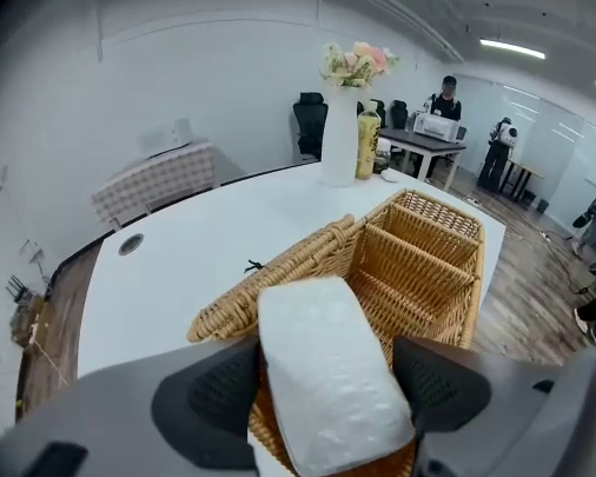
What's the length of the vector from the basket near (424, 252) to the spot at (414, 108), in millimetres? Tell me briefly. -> As the crow flies, the basket near (424, 252) to the spot at (414, 108) is 4595 millimetres.
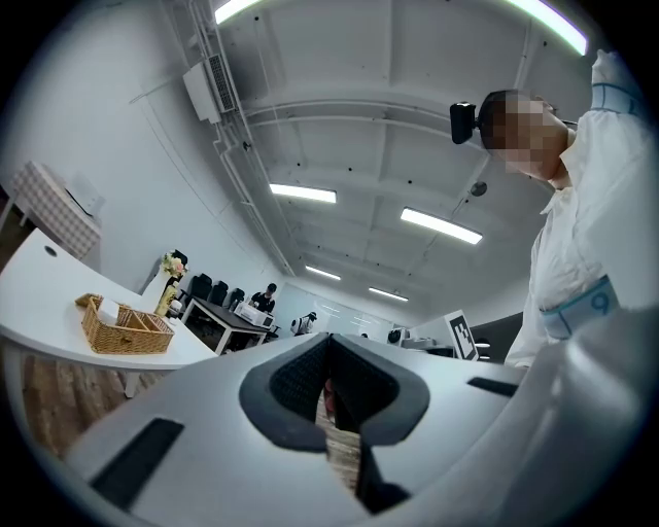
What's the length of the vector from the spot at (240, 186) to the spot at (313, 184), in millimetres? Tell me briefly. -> As the crow flies, the spot at (240, 186) to the spot at (313, 184) is 1454 millimetres.
